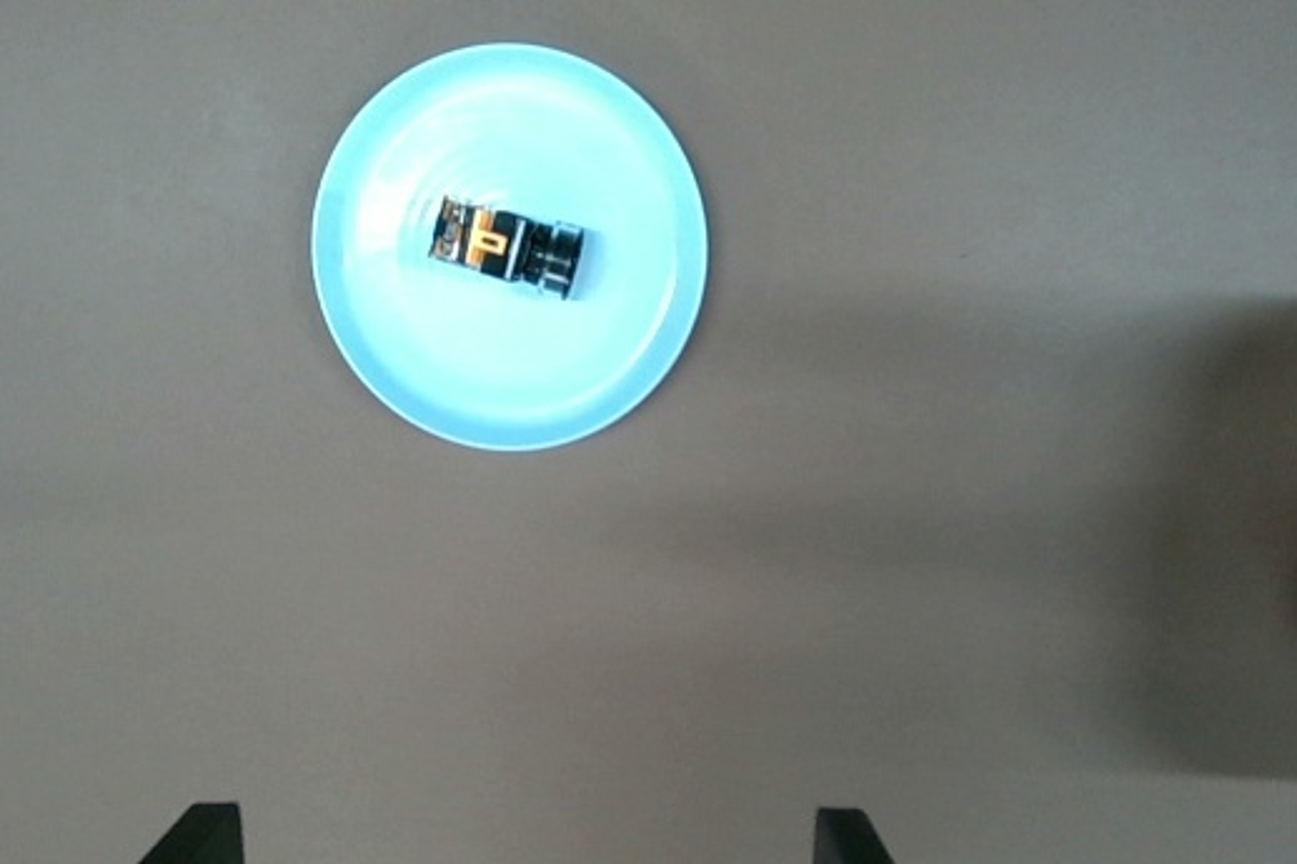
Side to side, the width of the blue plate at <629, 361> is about 18.6cm.
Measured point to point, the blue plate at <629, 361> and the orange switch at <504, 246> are 8.4cm apart.
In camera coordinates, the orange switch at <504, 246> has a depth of 43.4cm.
